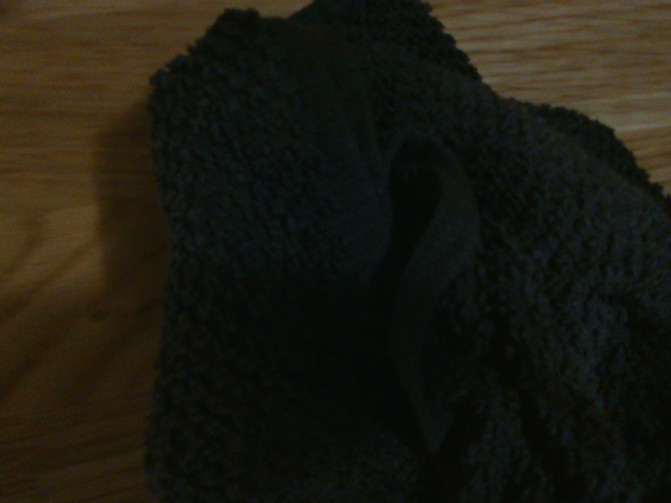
Input: what depth is pixel [558, 20] at
(in cm)
Output: 19.0
Input: How far is pixel [60, 310] from me, looking through this camera, in cm?
Output: 16.5
Input: Pixel [100, 188] — depth, in cm?
Output: 16.9
Input: From this vantage point, how far off is pixel [103, 322], in cm?
Output: 16.6
Input: what's the real distance pixel [28, 456] to pixel [100, 188]
(in cm)
Output: 7.0
Input: Distance from camera to pixel [391, 17]: does it exceed 10 centimetres? Write 1 for yes and 0 for no.
Output: 1
Input: What distance separates pixel [28, 456] from the camera, in cm?
Output: 16.1
Input: Depth to pixel [71, 184], please. (in cm)
Output: 16.8
